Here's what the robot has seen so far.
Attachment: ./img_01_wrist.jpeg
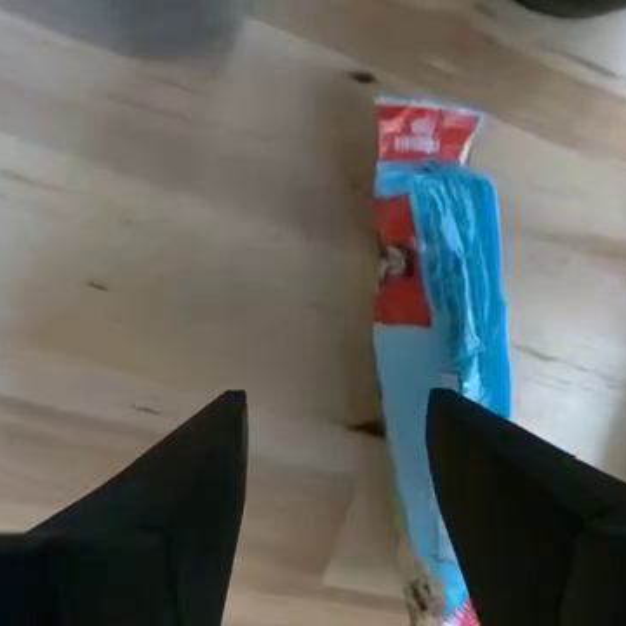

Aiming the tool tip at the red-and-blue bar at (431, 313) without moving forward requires 22 millimeters right and 12 millimeters up.
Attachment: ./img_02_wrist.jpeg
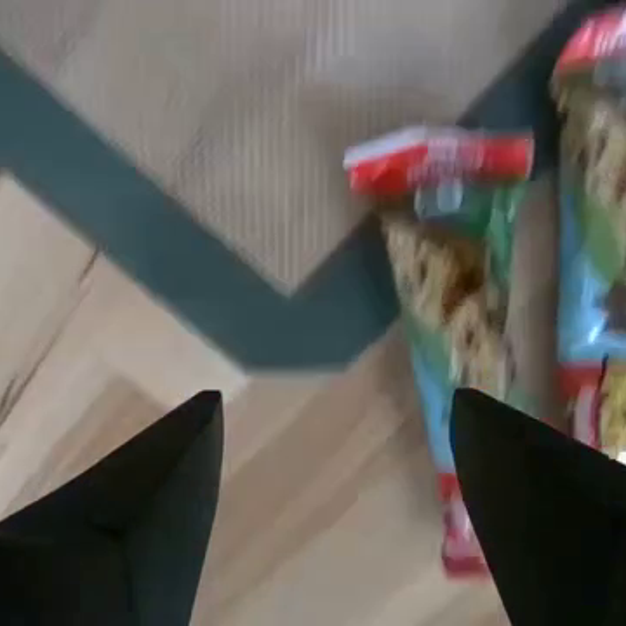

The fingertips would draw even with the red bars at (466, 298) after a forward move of 37 millimeters.
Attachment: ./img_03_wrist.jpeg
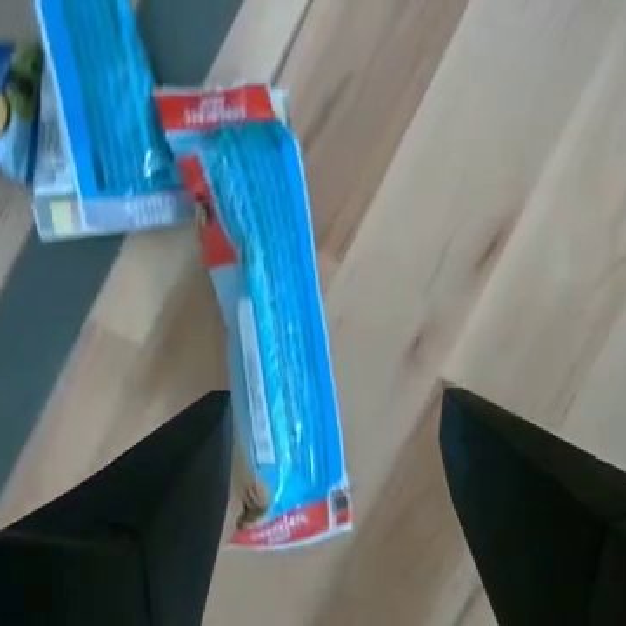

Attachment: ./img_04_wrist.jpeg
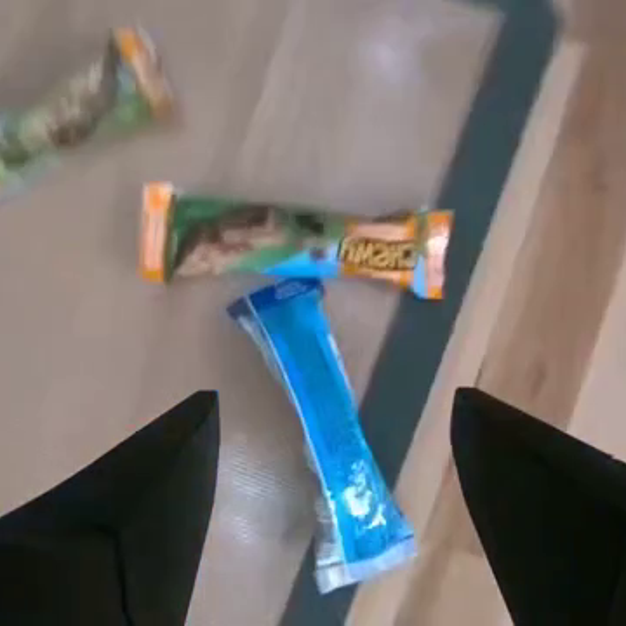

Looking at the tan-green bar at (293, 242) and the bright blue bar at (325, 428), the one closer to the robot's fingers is the bright blue bar.
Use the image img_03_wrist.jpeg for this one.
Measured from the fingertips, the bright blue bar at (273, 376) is 45 millimeters away.
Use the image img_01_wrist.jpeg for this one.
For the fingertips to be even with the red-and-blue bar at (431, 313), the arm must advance 21 millimeters.
